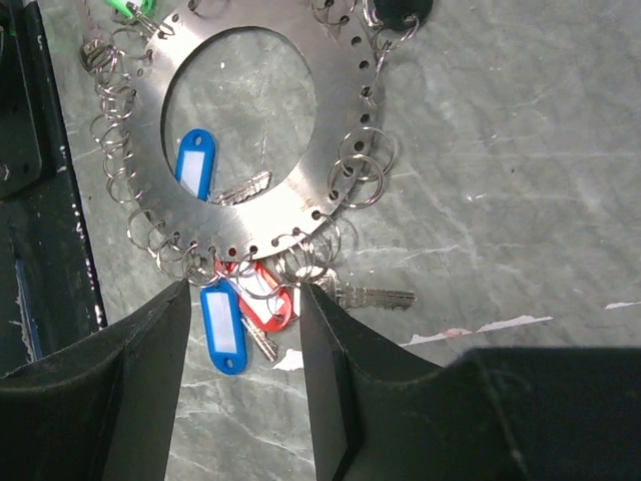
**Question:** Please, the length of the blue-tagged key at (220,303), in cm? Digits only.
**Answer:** 4.6

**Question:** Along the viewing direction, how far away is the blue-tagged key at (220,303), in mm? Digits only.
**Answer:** 215

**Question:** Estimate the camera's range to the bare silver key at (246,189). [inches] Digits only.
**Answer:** 8.3

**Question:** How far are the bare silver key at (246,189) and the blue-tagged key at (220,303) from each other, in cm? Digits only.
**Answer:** 5.7

